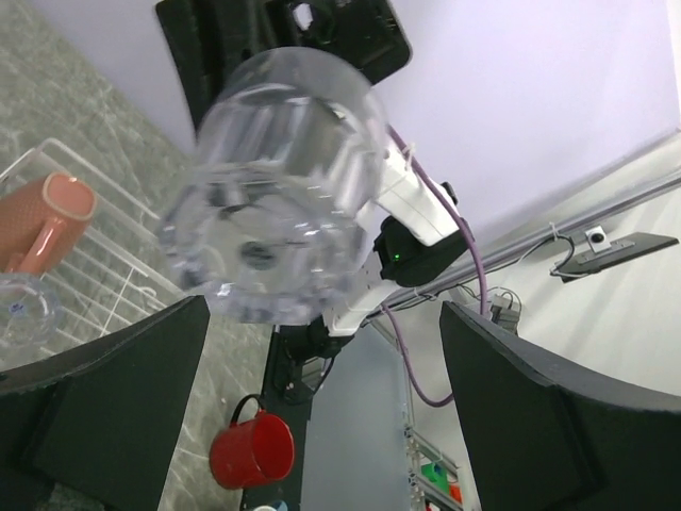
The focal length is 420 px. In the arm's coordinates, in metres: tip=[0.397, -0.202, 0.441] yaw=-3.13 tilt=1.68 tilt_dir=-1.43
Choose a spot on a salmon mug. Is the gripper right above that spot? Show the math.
Salmon mug: at (46, 213)
Going straight down, the gripper lands at: (322, 307)
Gap right in the image ~ -0.085 m
Gap up in the image ~ 0.213 m
Image right, in the arm's axes = (cos(yaw), sin(yaw)) = (cos(-3.13), sin(-3.13)) = (-1.000, -0.012)
Image up, in the arm's axes = (-sin(yaw), cos(yaw)) = (0.012, -1.000)
Move = gap right * image right + gap up * image up = -0.085 * (-1.000, -0.012) + 0.213 * (0.012, -1.000) = (0.088, -0.212) m
Goal = tip + move = (0.397, -0.202) + (0.088, -0.212) = (0.485, -0.414) m
Length of the move = sqrt(0.088**2 + (-0.212)**2) = 0.230 m
Lined up (within 0.02 m)? 0.230 >= 0.02, so no
